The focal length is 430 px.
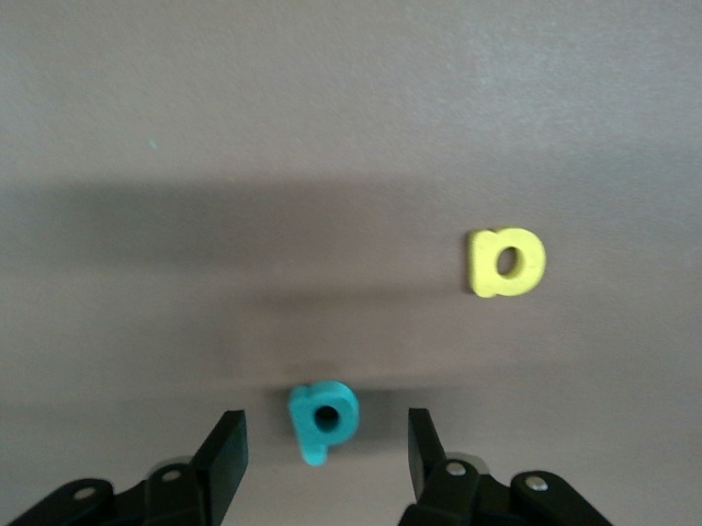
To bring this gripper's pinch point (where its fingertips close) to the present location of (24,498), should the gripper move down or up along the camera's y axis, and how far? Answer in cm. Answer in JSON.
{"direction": "down", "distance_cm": 3.3}

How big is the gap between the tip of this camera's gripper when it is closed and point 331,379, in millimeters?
19

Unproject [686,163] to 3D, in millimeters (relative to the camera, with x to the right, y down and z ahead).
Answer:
(115, -36, 146)

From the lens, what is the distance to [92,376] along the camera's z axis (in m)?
0.162

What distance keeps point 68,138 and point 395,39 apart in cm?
11.1

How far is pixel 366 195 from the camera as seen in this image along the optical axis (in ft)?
0.479

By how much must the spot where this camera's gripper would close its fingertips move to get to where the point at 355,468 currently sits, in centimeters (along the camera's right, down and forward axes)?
(1.1, 2.1, 1.2)

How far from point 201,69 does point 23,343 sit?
0.120 metres

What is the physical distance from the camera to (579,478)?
181 millimetres

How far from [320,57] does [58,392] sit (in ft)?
0.518

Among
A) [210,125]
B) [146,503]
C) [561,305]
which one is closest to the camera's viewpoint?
[146,503]

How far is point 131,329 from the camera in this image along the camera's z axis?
6.17 inches

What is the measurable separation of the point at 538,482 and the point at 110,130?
0.162m

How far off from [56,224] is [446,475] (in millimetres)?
149

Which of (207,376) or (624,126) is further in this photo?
(207,376)

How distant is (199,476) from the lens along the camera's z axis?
0.117 meters

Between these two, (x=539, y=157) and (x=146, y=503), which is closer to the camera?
(x=146, y=503)

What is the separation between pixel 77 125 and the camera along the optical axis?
0.450 feet

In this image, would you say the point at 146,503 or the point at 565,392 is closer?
the point at 146,503

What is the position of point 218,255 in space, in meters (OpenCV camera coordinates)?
(-0.048, -0.004, 0.150)

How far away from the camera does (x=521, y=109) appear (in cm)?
14.0

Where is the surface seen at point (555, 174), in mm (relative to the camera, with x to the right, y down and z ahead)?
(69, -32, 146)

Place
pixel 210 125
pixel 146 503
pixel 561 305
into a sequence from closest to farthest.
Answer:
pixel 146 503 → pixel 210 125 → pixel 561 305

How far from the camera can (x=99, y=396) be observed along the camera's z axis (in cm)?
16.4

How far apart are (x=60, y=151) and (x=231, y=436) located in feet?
0.360

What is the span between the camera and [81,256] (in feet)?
0.489

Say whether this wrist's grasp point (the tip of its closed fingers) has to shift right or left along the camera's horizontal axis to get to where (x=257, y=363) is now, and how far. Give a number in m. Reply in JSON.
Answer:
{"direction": "left", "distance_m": 0.027}
